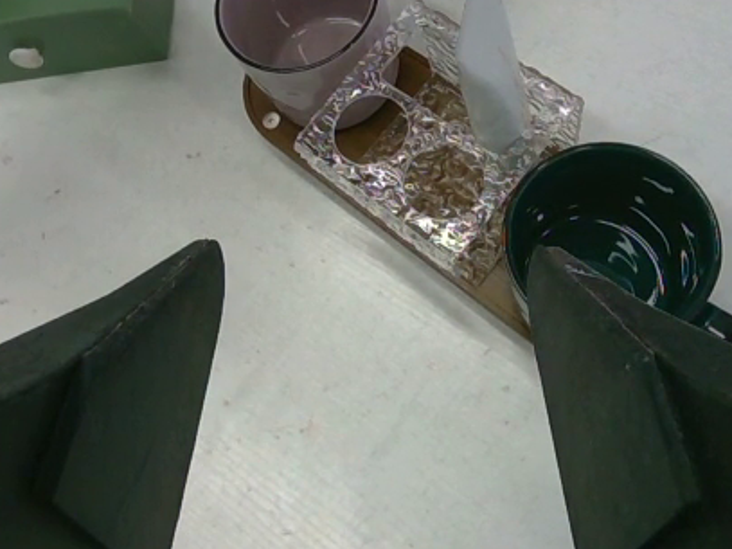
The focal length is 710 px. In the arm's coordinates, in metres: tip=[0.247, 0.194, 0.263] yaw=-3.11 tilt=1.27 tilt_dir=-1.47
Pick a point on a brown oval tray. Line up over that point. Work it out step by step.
Brown oval tray: at (357, 139)
Where the gripper would land: (472, 389)
Error right in the picture: about -0.044 m
Error up in the picture: about 0.106 m
Picture right, in the arm's axes = (cos(yaw), sin(yaw)) = (cos(-3.11), sin(-3.11)) = (-1.000, -0.032)
Picture up, in the arm's axes = (-sin(yaw), cos(yaw)) = (0.032, -1.000)
Move = error right * picture right + error up * picture up = -0.044 * (-1.000, -0.032) + 0.106 * (0.032, -1.000) = (0.047, -0.105) m
Goal = tip + move = (0.247, 0.194) + (0.047, -0.105) = (0.294, 0.089) m
Distance to move = sqrt(0.047^2 + (-0.105)^2) = 0.115 m
Lined up before the move (within 0.02 m)? 0.115 >= 0.02, so no
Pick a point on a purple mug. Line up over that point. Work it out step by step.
Purple mug: at (301, 8)
Where the gripper would land: (472, 389)
Error right in the picture: about -0.091 m
Error up in the picture: about 0.220 m
Picture right, in the arm's axes = (cos(yaw), sin(yaw)) = (cos(-3.11), sin(-3.11)) = (-1.000, -0.032)
Picture up, in the arm's axes = (-sin(yaw), cos(yaw)) = (0.032, -1.000)
Move = error right * picture right + error up * picture up = -0.091 * (-1.000, -0.032) + 0.220 * (0.032, -1.000) = (0.098, -0.217) m
Goal = tip + move = (0.247, 0.194) + (0.098, -0.217) = (0.345, -0.023) m
Distance to move = sqrt(0.098^2 + (-0.217)^2) = 0.238 m
Lined up before the move (within 0.02 m)? 0.238 >= 0.02, so no
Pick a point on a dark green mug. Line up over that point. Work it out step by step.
Dark green mug: at (612, 202)
Where the gripper would land: (472, 389)
Error right in the picture: about 0.077 m
Error up in the picture: about 0.080 m
Picture right, in the arm's axes = (cos(yaw), sin(yaw)) = (cos(-3.11), sin(-3.11)) = (-1.000, -0.032)
Picture up, in the arm's axes = (-sin(yaw), cos(yaw)) = (0.032, -1.000)
Move = error right * picture right + error up * picture up = 0.077 * (-1.000, -0.032) + 0.080 * (0.032, -1.000) = (-0.074, -0.082) m
Goal = tip + move = (0.247, 0.194) + (-0.074, -0.082) = (0.173, 0.112) m
Distance to move = sqrt((-0.074)^2 + (-0.082)^2) = 0.110 m
Lined up before the move (within 0.02 m)? 0.110 >= 0.02, so no
